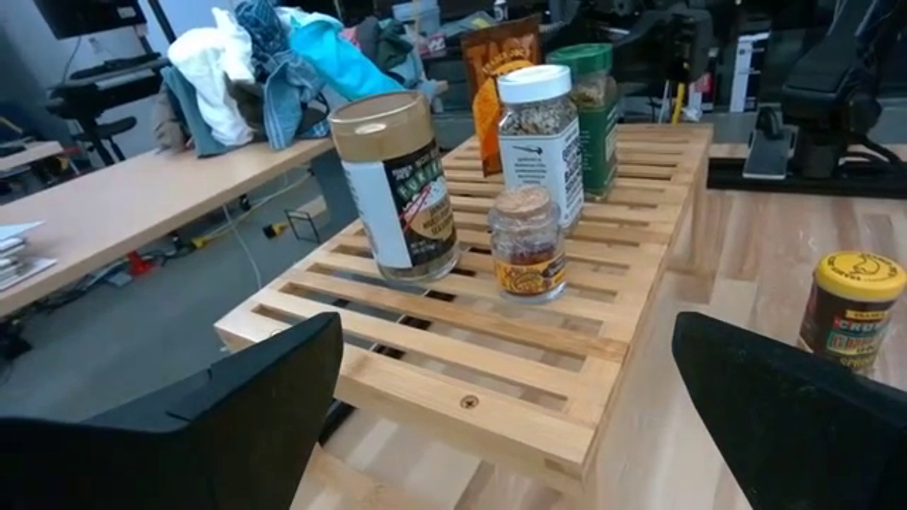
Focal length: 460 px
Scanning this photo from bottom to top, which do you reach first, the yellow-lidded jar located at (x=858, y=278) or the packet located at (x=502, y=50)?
The yellow-lidded jar.
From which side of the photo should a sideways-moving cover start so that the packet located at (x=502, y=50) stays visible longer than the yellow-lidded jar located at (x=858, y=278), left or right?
Right.
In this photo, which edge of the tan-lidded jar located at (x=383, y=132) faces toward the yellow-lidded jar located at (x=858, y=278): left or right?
Right.
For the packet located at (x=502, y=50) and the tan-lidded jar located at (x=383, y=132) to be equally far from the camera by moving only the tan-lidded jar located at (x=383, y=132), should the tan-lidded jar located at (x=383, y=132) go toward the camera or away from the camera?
Away from the camera.
